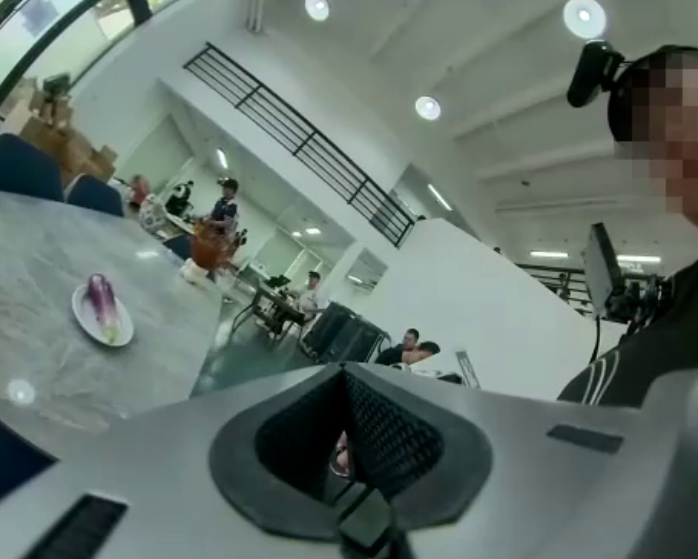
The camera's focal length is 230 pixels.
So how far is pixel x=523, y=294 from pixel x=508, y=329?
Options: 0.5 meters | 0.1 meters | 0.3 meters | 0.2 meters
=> 0.5 meters
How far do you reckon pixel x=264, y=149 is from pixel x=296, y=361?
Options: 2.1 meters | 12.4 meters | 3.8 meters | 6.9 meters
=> 3.8 meters
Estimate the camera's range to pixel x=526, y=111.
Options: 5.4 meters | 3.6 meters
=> 3.6 meters
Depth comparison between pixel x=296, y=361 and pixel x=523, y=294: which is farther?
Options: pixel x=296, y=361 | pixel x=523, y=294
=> pixel x=296, y=361
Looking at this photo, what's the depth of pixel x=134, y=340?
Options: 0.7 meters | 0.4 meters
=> 0.4 meters
